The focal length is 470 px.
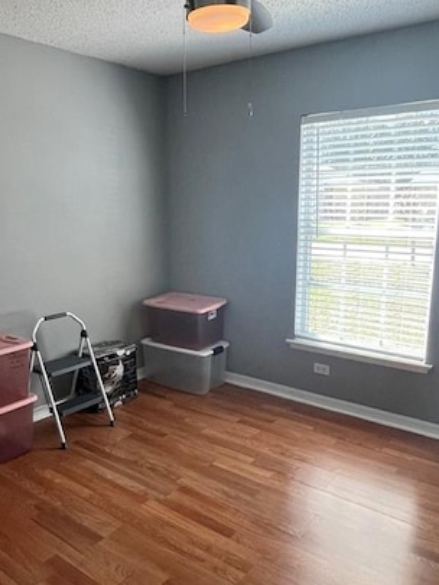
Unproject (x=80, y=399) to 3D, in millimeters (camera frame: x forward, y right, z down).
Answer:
(3276, -1002, 768)

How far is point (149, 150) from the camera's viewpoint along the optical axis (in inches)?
156

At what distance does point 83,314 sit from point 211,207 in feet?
4.47

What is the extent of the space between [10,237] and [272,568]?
97.4 inches

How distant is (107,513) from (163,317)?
5.97 ft

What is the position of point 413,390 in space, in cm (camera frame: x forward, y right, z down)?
(313, 127, 65)

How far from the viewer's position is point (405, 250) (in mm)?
3065

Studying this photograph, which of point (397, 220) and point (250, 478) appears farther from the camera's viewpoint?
point (397, 220)

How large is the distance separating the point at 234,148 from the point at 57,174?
1370mm

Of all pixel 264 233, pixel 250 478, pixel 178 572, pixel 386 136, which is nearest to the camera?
pixel 178 572

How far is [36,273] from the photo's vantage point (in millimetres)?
3231

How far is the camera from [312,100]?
3.29 meters

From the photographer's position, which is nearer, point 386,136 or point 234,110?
point 386,136

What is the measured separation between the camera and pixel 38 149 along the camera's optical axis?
315 cm

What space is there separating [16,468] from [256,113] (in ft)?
9.56

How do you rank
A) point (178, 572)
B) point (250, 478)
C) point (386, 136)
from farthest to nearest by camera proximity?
point (386, 136) > point (250, 478) > point (178, 572)

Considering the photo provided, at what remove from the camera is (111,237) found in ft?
12.3

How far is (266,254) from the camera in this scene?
12.0 feet

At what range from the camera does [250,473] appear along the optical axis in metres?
2.63

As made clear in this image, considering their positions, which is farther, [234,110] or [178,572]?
[234,110]

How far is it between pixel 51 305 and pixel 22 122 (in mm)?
1257

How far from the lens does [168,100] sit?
13.2ft

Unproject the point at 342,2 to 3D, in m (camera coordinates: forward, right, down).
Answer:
(2.53, 0.64, -1.53)
